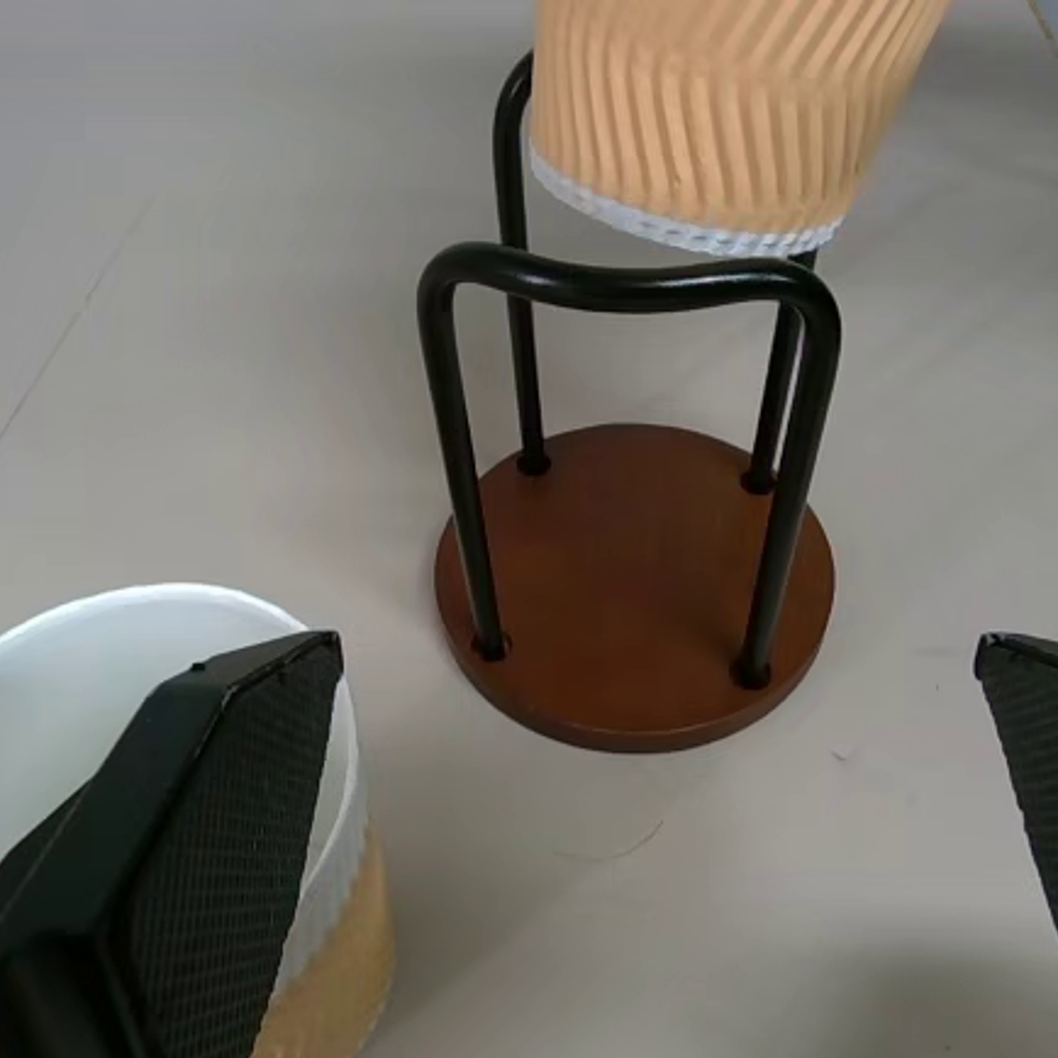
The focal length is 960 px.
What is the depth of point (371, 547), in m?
0.272
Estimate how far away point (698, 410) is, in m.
0.299
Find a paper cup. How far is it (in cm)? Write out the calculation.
Pixel: (713, 127)
Edges: (532, 127), (886, 127)
Size in pixels = 886 − 532 = 354 px
Real size ≈ 6.1 cm
Depth = focal length × real size ÷ size in pixels = 960 × 6.1 ÷ 354 = 16.5 cm
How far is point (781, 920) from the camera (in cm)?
20.5
